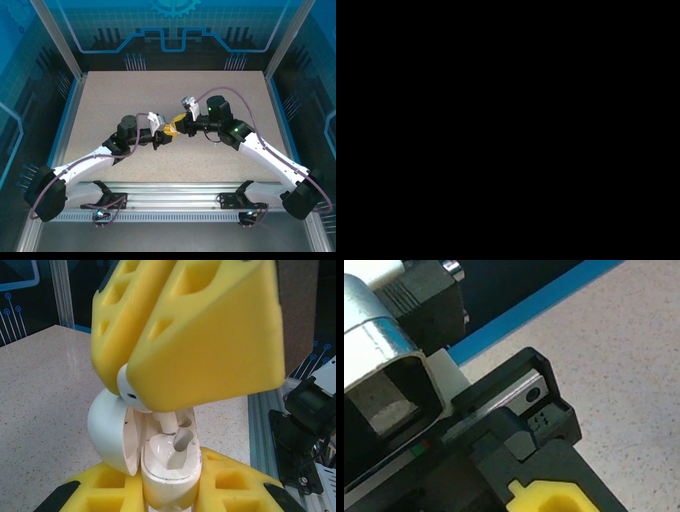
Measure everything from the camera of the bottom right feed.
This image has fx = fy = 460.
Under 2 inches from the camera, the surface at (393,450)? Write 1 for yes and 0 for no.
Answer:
0
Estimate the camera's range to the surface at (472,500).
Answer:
6.0 inches.
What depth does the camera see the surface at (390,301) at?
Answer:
4.0 inches.
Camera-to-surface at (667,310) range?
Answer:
21.8 inches.
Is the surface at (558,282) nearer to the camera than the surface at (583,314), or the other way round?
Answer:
The surface at (583,314).
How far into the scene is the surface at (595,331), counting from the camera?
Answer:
23.5 inches.
